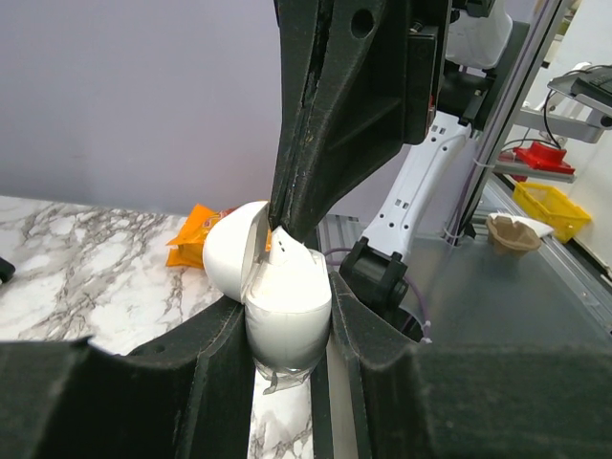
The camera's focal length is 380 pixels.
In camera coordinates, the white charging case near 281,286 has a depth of 0.10 metres.
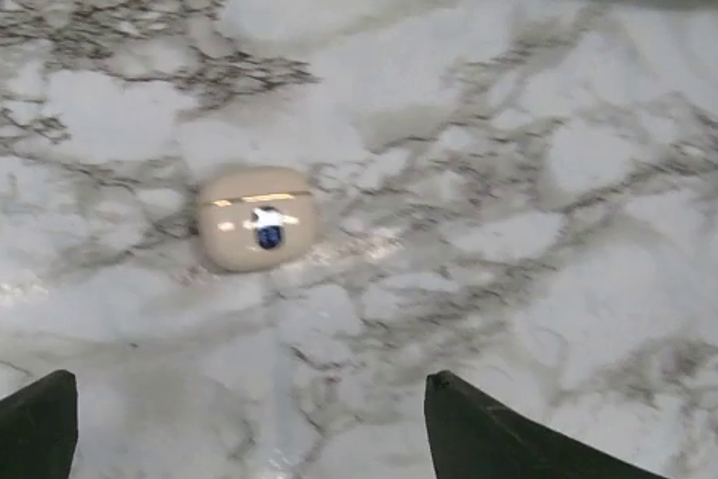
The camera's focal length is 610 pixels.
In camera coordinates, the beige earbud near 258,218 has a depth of 0.26 metres.
